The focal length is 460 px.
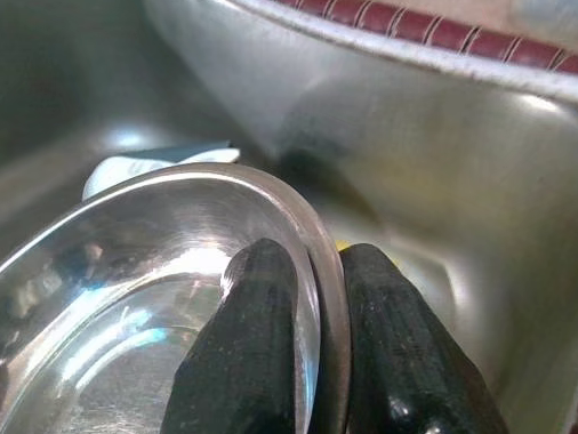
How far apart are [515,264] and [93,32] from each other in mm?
329

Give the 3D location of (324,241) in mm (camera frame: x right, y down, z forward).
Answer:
(8, 5, 98)

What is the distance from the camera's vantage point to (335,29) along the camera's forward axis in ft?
0.781

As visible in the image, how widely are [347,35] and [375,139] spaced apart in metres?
0.058

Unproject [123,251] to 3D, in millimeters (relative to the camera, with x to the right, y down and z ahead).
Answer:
(-62, 13, 170)

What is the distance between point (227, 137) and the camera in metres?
0.350

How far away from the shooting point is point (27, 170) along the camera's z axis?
372 mm

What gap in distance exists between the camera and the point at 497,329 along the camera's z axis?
0.718 feet

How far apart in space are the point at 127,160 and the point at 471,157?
0.203 m

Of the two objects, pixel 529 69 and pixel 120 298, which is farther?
pixel 529 69

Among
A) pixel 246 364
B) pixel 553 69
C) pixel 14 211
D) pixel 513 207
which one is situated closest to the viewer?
pixel 246 364

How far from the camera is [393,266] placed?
0.087m

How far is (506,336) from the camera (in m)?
0.207

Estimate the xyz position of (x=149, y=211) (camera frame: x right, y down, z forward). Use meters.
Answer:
(-0.050, -0.002, 0.163)

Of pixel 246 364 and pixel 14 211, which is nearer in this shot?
pixel 246 364

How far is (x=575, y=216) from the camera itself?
17.6cm

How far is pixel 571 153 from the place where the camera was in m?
0.181

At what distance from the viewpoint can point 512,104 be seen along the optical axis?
0.196m

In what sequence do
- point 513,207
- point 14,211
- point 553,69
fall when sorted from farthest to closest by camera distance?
point 14,211 → point 513,207 → point 553,69

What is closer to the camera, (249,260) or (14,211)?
(249,260)

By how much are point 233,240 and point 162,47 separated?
0.805ft

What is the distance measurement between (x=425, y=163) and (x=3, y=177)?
0.321 m

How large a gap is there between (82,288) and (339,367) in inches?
5.13
